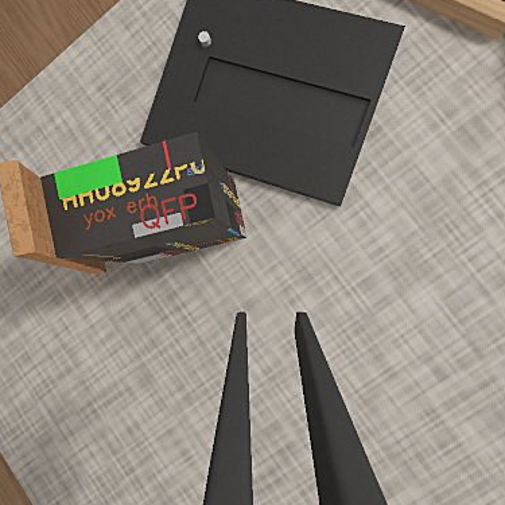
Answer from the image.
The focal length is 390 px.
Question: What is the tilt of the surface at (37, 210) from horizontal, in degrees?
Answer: 75°

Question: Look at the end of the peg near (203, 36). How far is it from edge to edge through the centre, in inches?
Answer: 0.3 inches

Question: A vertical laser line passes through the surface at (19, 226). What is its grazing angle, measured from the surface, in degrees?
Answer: 75°

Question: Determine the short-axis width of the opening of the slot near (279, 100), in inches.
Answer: 1.5 inches

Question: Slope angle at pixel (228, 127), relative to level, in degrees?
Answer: 0°

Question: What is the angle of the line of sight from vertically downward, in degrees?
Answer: 8°

